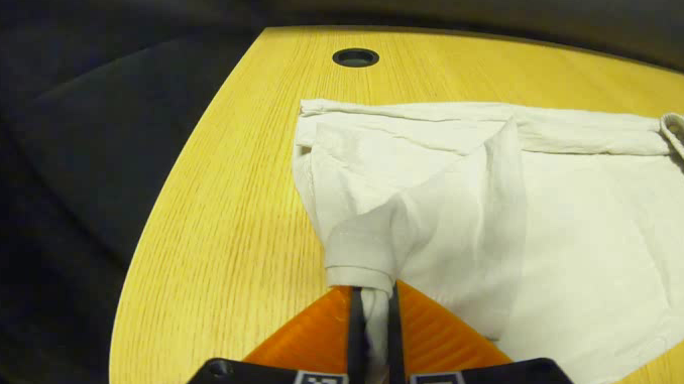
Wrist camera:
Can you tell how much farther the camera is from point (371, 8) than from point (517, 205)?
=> 192 mm
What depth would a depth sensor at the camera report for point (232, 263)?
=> 169 mm
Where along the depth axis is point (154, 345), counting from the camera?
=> 130 mm
